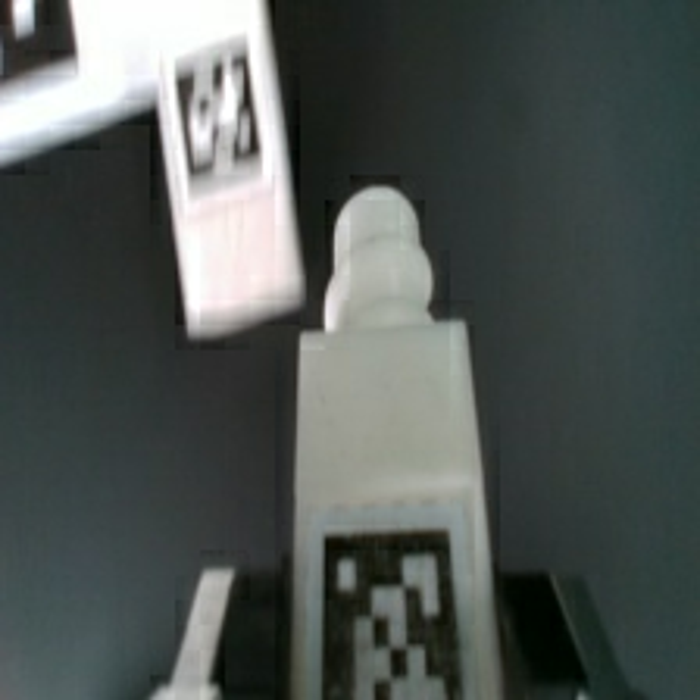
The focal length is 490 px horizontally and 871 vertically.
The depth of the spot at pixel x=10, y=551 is 6.3 inches.
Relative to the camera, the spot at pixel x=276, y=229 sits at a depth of 5.3 inches.
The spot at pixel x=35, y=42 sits 6.2 inches from the camera.
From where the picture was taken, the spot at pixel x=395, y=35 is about 6.5 inches away.
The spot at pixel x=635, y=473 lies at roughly 6.7 inches from the camera.
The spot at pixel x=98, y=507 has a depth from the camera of 6.3 inches.
